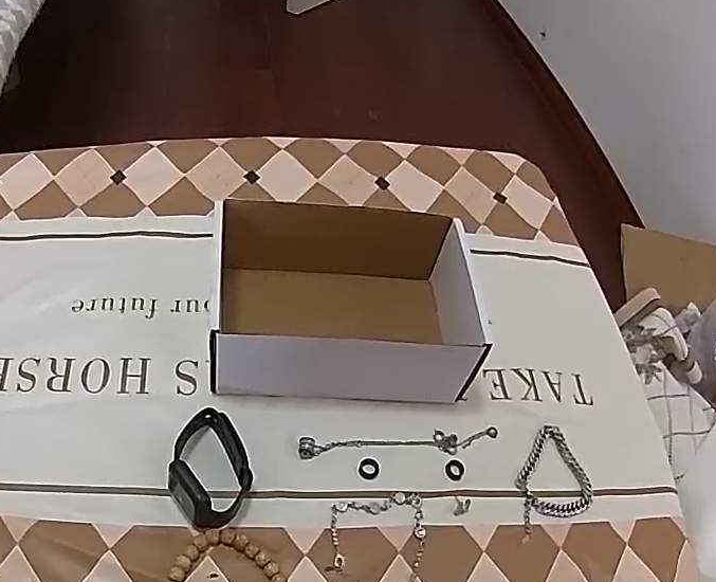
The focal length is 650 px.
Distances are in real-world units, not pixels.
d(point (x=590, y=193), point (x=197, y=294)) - 47.6 inches
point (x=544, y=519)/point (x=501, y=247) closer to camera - Point (x=544, y=519)
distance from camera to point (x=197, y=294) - 19.0 inches
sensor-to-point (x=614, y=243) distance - 53.2 inches
